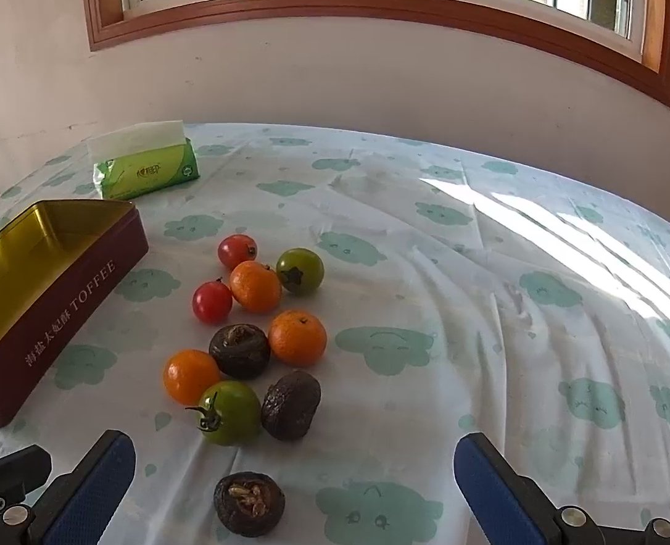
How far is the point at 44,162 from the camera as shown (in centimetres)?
112.8

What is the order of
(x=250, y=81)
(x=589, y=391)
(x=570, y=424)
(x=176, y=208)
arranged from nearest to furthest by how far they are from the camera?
1. (x=570, y=424)
2. (x=589, y=391)
3. (x=176, y=208)
4. (x=250, y=81)

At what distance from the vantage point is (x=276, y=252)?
1.132 ft

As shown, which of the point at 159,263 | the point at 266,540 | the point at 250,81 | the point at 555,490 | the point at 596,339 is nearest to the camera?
the point at 266,540

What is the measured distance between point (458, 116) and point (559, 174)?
0.907 feet

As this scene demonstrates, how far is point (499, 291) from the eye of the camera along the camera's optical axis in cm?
31.7

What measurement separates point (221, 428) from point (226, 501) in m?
0.040

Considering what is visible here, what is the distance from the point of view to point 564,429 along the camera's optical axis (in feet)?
0.685

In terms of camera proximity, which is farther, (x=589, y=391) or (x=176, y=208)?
(x=176, y=208)

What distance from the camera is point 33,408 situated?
0.639ft

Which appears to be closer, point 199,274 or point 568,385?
point 568,385

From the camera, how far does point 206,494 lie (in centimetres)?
16.9

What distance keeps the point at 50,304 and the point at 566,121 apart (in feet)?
3.131

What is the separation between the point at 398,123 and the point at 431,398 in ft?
2.403

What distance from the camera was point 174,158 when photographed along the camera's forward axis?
17.38 inches

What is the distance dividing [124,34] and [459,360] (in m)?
1.118

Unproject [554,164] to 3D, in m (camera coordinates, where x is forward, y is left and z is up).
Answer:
(0.762, -0.517, 0.267)

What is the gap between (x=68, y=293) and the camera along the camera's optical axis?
0.791 feet

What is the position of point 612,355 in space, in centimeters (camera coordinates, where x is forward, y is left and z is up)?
(26.2, -24.6, -6.1)

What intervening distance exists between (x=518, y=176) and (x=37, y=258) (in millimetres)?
682

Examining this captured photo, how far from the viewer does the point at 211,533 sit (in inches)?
5.99

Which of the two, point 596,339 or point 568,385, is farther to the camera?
point 596,339

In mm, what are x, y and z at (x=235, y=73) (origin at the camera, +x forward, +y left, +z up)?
(829, 228, 503)
